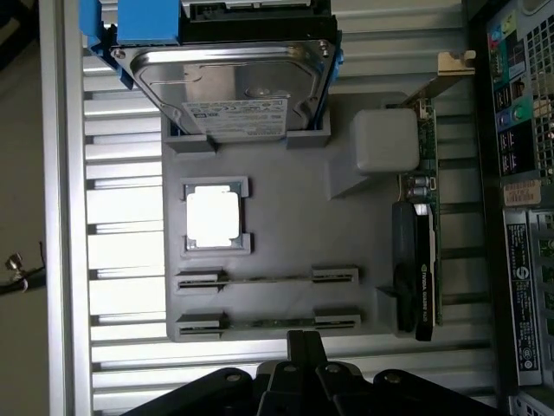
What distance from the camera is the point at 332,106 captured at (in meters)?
0.297

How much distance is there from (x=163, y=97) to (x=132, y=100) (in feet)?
0.457

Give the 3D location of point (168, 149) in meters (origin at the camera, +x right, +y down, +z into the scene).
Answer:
(-0.094, -0.054, 0.295)

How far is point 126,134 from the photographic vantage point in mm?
304

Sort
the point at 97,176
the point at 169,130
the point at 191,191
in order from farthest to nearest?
1. the point at 97,176
2. the point at 191,191
3. the point at 169,130

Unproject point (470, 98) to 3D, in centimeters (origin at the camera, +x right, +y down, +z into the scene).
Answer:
(17.4, -10.2, 30.2)

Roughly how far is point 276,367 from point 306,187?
198 mm

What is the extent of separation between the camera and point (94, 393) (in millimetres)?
293

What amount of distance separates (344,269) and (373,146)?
136 mm

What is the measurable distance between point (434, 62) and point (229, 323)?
11.54 inches

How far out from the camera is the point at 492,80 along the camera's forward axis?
28.3 centimetres

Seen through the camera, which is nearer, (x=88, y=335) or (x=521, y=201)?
(x=521, y=201)

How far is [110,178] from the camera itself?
0.993ft

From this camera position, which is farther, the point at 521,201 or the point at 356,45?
the point at 356,45

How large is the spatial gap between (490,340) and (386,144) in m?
0.242

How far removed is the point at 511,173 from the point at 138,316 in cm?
33.3

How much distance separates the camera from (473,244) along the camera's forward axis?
0.298 m

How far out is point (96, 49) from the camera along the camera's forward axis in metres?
0.149

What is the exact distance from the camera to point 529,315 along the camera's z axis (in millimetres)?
277

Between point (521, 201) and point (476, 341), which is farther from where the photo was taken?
point (476, 341)

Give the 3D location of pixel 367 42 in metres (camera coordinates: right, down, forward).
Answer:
(0.083, -0.154, 0.308)

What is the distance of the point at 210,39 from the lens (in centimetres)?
14.6

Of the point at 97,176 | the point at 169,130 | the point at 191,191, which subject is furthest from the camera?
the point at 97,176
